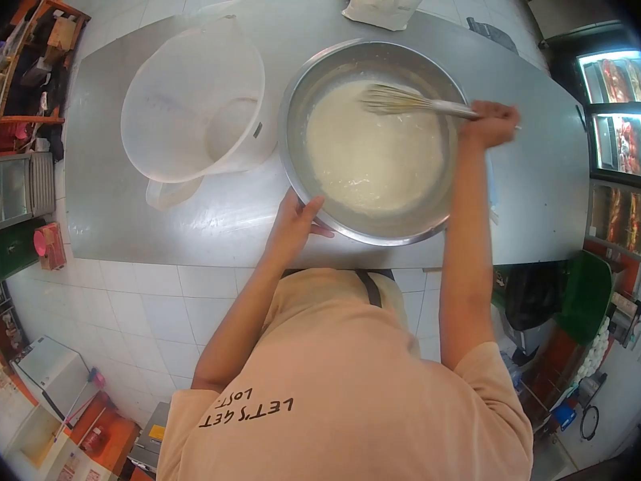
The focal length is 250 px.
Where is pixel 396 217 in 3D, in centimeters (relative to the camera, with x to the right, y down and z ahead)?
(15.9, -4.8, 49.9)

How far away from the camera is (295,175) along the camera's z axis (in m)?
0.380

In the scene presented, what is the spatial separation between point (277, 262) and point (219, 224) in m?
0.241

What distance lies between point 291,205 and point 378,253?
1.171ft

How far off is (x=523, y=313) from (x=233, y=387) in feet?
3.706

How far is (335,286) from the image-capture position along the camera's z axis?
470 millimetres

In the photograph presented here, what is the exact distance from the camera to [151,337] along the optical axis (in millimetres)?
1490

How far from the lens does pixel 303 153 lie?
461 millimetres

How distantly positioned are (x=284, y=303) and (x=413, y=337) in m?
0.235

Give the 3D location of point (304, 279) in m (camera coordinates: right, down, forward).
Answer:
(-0.032, 0.081, 0.505)

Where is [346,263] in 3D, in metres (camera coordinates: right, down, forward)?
(0.067, 0.058, 0.622)

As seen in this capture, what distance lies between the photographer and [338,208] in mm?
486

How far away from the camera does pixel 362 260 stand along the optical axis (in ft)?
2.080

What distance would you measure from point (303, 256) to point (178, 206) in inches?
13.02

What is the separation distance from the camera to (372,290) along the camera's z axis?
0.452m

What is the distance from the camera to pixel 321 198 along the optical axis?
0.375 meters

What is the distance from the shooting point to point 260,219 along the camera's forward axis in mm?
517
